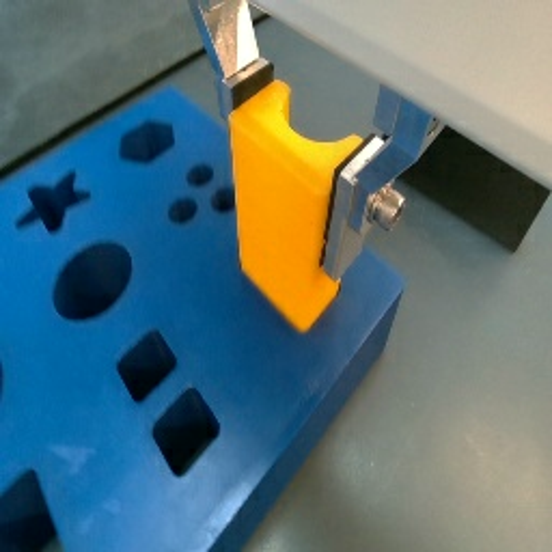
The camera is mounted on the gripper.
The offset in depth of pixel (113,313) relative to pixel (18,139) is -15 centimeters.
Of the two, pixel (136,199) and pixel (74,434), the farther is pixel (136,199).
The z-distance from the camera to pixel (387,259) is 25 centimeters.
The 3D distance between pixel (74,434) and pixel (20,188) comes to 15 centimeters.
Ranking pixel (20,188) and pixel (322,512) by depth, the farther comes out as pixel (20,188).
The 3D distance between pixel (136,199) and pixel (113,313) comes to 7 centimeters.
